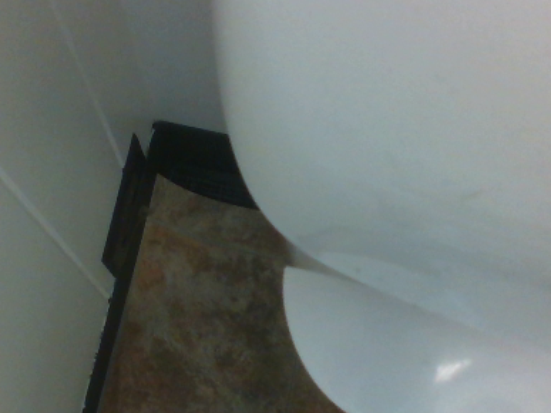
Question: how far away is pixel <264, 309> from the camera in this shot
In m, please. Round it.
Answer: Roughly 0.94m

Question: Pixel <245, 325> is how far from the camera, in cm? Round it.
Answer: Roughly 93cm

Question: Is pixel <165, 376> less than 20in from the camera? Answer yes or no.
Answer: No

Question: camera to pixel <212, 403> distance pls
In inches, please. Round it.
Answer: Roughly 36in

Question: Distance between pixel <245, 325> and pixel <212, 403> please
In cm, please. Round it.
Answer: Roughly 9cm

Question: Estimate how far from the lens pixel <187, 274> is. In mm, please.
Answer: Roughly 945mm

